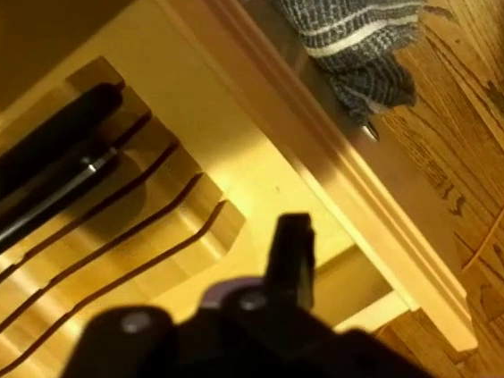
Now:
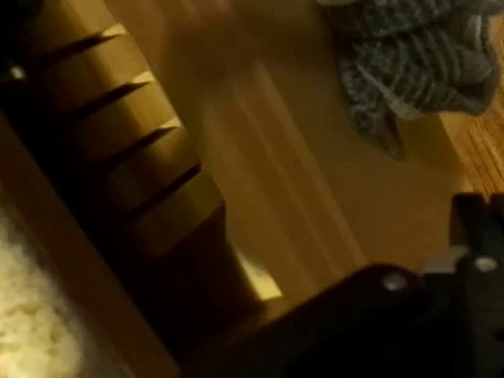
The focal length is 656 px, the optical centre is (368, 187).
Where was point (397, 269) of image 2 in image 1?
on the gripper
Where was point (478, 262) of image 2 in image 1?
on the gripper
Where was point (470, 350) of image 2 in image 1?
on the gripper
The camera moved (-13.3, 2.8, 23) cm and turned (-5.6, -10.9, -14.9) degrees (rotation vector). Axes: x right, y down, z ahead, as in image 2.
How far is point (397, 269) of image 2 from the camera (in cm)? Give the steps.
Match in image 1: it moves with the camera, so can't triangulate
Depth ≈ 12.3 cm
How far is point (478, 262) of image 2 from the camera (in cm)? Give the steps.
Match in image 1: it moves with the camera, so can't triangulate
Depth ≈ 12.9 cm
